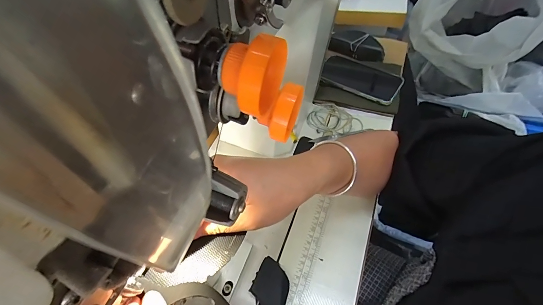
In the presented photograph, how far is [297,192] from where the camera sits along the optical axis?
0.787 feet

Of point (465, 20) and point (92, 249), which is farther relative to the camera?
point (465, 20)

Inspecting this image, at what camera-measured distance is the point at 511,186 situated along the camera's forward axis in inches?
8.56

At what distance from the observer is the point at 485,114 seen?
74.6 centimetres

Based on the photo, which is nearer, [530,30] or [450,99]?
[530,30]

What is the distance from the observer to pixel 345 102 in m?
0.55

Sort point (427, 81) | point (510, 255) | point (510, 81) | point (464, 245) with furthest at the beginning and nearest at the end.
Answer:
point (427, 81) → point (510, 81) → point (464, 245) → point (510, 255)

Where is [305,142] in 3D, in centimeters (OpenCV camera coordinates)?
(6.2, -1.8, 51.7)

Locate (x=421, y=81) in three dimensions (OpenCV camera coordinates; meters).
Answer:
(0.448, -0.213, 0.841)

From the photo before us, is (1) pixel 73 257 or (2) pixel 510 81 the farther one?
(2) pixel 510 81

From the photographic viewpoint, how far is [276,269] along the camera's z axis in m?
0.38

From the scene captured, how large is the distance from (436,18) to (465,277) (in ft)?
2.19

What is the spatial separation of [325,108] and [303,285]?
0.33m

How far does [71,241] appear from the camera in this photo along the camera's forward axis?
0.08 meters

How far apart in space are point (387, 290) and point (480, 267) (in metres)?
0.33

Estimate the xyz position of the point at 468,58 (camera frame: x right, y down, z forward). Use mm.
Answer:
(459, -219, 657)

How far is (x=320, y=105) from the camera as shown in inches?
22.12

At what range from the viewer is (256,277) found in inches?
14.76

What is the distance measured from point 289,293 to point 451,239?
0.689 feet

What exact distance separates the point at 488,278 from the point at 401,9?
1.24 metres

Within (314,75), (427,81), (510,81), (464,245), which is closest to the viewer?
(464,245)

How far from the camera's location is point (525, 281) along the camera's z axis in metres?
0.19

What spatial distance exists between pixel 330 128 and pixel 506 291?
36.3 centimetres
